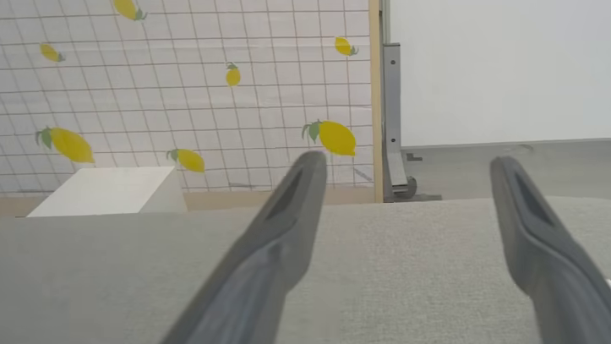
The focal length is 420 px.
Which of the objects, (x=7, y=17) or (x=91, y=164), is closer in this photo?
(x=7, y=17)

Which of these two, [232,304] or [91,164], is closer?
[232,304]

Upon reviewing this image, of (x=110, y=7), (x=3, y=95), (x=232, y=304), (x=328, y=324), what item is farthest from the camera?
(x=3, y=95)

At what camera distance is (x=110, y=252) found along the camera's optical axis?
17.45 inches

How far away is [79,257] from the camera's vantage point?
1.453 feet

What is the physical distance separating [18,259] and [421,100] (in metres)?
0.864

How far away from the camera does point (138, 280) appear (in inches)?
15.79

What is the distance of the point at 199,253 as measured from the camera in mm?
424

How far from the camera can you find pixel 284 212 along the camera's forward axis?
0.094 meters

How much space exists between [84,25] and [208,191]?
1.427 ft

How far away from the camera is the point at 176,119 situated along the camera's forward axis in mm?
984

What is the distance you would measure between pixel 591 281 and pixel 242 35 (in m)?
0.867

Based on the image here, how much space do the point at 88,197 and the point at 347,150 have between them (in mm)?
552

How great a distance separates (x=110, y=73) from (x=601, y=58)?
45.24 inches

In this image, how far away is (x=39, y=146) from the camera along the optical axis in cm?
107.1

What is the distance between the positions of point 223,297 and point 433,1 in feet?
3.241

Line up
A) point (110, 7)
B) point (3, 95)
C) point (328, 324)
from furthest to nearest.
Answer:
point (3, 95)
point (110, 7)
point (328, 324)

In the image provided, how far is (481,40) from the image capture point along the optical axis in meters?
0.942

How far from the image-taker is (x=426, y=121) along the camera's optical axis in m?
1.080

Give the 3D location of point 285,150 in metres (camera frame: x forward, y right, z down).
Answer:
(0.987, -0.042, -0.049)

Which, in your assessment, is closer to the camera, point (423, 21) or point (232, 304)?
point (232, 304)

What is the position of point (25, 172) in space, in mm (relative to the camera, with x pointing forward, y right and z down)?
(1117, -645, -5)

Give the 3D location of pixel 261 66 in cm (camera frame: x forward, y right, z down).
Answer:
(88.9, -8.9, -22.0)
